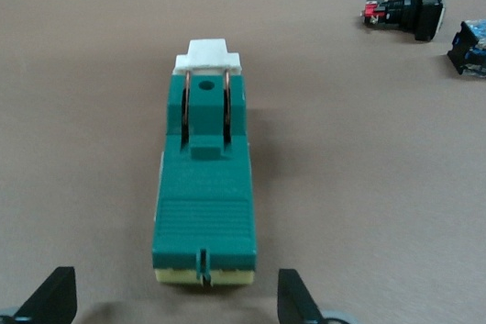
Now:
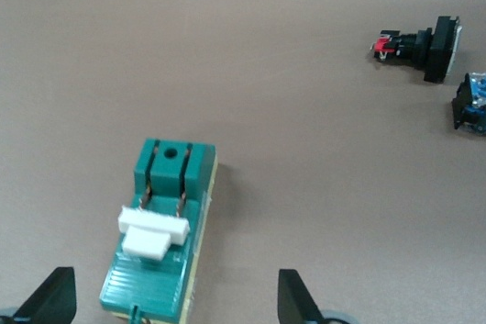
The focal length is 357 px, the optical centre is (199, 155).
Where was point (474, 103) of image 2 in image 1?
[478, 43]
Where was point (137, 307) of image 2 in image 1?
[205, 250]
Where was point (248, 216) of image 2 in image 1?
[288, 162]
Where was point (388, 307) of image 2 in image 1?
[466, 229]
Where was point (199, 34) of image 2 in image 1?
[184, 12]
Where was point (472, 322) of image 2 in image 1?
out of view
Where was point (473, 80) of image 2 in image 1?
[471, 26]
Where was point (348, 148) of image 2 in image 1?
[368, 95]
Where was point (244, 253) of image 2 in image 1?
[297, 198]
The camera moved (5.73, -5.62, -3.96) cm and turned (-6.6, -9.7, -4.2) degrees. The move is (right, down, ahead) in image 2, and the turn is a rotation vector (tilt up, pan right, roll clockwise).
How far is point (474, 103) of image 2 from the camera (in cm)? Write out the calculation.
In image 1: (478, 43)
Lens distortion: small
Corrected for the turn = (478, 43) rotated by (6.6, 9.7, 4.2) degrees = (620, -1)
Disparity in x = 620 - 474 = 146 px
Pixels from centre = 620 - 199 = 421 px
Depth = (focal length * move right - pixels from centre * move ahead) / disparity = (357 * 5.73 - 421 * (-3.96)) / 146 = (2045.61 - (-1667.16)) / 146 = 3712.77 / 146 = 25.4 cm
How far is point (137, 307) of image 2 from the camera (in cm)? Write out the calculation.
In image 1: (205, 250)
Lens distortion: small
Corrected for the turn = (205, 250) rotated by (6.6, 9.7, 4.2) degrees = (260, 211)
Disparity in x = 260 - 137 = 123 px
Pixels from centre = 260 - 199 = 61 px
Depth = (focal length * move right - pixels from centre * move ahead) / disparity = (357 * 5.73 - 61 * (-3.96)) / 123 = (2045.61 - (-241.56)) / 123 = 2287.17 / 123 = 18.6 cm
